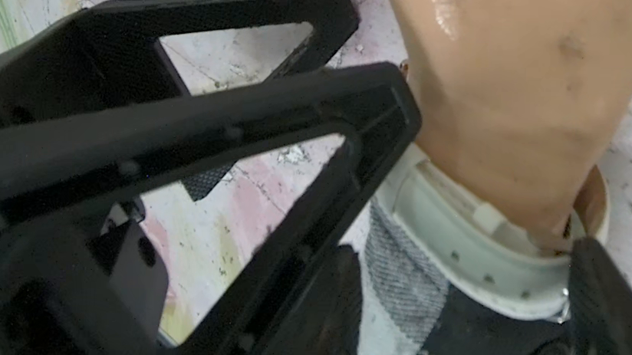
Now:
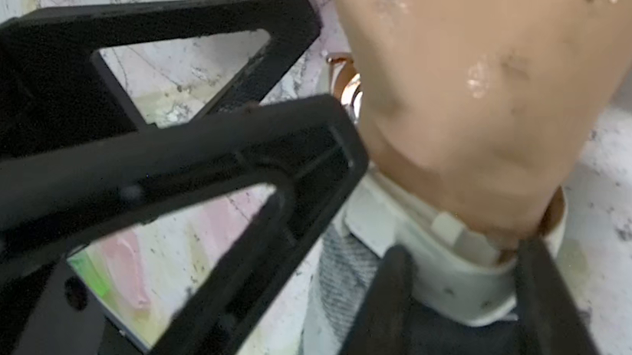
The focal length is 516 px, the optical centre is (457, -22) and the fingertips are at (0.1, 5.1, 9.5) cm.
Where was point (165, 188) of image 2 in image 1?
[259, 132]
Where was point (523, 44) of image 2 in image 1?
[579, 26]
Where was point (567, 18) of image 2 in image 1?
[618, 1]
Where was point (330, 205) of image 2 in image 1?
[390, 156]
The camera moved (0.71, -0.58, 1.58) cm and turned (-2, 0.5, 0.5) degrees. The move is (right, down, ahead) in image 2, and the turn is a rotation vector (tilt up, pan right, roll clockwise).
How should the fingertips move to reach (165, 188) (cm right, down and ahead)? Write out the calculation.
Same point in image 1: (259, 132)
Lens distortion: small
Without the rotation = (259, 132) rotated by (2, -0.5, -0.5) degrees = (257, 115)
Shift in x = 257 - 165 = 92 px
Pixels from centre = 257 - 457 = -200 px
Depth = (focal length * move right - pixels from centre * move ahead) / shift = (516 * 0.71 - (-200) * 1.58) / 92 = (366.36 - (-316)) / 92 = 682.36 / 92 = 7.4 cm
Right of the camera: about -4.2 cm
Down from the camera: about 2.8 cm
From the fingertips = (right, down, depth) - fingertips = (-4.2, 2.8, 7.4) - (0.1, 5.1, 9.5) = (-4.3, -2.3, -2.1) cm
Is that point where the fingertips would close? no
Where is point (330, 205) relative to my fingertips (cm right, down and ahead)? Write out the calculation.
Same point in image 1: (390, 156)
Lens distortion: small
Without the rotation = (390, 156) rotated by (2, -0.5, -0.5) degrees = (388, 137)
Shift in y = 137 - 205 = -68 px
Pixels from centre = 137 - (-22) = 159 px
Depth = (focal length * move down - pixels from centre * move ahead) / shift = (516 * (-0.58) - 159 * 1.58) / (-68) = (-299.28 - 251.22) / (-68) = -550.5 / (-68) = 8.1 cm
Right of the camera: about -2.0 cm
Down from the camera: about 3.3 cm
From the fingertips = (right, down, depth) - fingertips = (-2.0, 3.3, 8.1) - (0.1, 5.1, 9.5) = (-2.1, -1.8, -1.4) cm
Is that point where the fingertips would close? no
